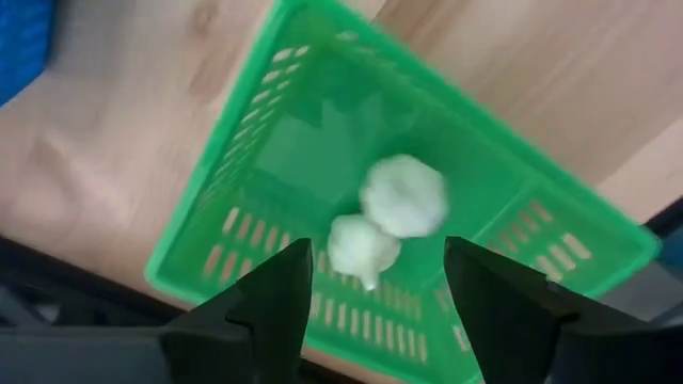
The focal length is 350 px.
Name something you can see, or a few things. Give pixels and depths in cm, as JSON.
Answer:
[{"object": "tray wall", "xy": [215, 282], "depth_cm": 13.5}]

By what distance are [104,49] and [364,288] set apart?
0.505ft

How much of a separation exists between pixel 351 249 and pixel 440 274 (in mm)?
64

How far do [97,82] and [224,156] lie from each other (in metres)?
0.079

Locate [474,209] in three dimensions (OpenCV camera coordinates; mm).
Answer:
(67, 7, 177)

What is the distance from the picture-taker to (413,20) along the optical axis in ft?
0.439

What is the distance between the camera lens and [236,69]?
0.140 meters

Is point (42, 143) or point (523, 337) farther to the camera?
point (42, 143)

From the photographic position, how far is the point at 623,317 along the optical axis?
0.060 metres

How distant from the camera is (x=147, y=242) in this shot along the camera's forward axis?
181mm

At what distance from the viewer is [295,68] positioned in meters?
0.131

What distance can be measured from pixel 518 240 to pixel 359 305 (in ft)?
0.277

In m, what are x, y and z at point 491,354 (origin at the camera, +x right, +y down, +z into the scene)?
(0.034, 0.037, 0.079)

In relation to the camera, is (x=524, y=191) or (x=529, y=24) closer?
(x=529, y=24)

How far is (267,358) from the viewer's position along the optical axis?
0.067 m

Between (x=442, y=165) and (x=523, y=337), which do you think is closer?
(x=523, y=337)

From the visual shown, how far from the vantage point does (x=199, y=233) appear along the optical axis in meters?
0.137

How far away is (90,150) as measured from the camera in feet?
0.506
